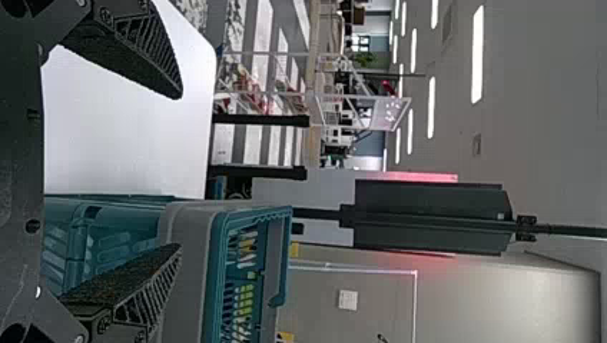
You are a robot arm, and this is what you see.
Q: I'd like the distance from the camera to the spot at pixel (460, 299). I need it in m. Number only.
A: 2.040
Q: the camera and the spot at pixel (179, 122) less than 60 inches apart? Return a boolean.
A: true
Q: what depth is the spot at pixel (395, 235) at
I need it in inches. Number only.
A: 58.3
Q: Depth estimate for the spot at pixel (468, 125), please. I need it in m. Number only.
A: 4.093
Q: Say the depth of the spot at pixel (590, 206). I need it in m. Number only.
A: 2.056
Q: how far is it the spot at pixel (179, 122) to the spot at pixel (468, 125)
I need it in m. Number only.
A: 4.277
